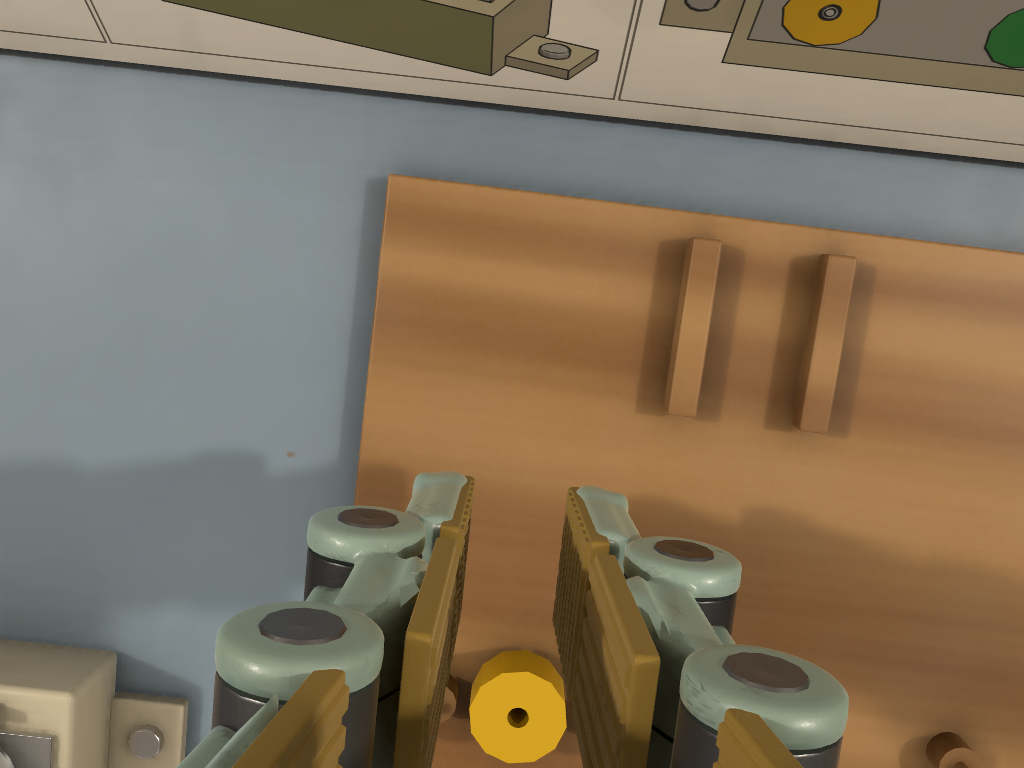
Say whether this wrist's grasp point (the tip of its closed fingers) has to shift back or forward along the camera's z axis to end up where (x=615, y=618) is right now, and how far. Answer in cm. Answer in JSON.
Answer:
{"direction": "back", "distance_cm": 5.3}

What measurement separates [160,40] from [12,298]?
0.282ft

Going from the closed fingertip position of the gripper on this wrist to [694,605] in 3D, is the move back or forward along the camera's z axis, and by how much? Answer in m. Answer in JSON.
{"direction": "back", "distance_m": 0.043}

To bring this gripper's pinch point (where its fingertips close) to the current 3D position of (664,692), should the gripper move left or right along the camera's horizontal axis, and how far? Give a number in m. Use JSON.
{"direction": "right", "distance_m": 0.022}

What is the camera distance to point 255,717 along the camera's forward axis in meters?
0.101

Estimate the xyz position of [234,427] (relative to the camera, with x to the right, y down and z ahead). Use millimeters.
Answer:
(-80, 13, 277)

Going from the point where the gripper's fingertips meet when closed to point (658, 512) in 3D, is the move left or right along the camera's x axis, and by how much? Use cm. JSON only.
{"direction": "right", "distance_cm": 4.1}

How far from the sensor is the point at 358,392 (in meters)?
0.275

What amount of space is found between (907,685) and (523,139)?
192 mm

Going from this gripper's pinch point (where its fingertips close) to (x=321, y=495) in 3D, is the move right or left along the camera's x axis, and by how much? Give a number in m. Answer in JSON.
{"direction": "left", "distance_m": 0.056}

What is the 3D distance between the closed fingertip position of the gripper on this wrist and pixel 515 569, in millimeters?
79

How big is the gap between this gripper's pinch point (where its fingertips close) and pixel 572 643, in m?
0.020

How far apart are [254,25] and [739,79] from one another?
123 millimetres

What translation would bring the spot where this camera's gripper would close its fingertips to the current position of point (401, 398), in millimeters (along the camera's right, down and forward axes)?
(-32, -37, 71)

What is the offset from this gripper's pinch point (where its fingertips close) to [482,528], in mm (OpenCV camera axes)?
(-9, 0, 76)

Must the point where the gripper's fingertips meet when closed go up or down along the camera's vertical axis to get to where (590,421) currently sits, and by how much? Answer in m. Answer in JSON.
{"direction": "up", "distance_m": 0.030}

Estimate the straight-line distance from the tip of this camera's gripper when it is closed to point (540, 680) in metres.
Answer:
0.075

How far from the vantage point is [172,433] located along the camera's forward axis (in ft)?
0.910

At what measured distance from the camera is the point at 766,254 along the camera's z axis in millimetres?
261

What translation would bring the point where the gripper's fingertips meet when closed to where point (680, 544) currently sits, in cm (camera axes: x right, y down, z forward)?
(3.0, -1.2, -2.1)
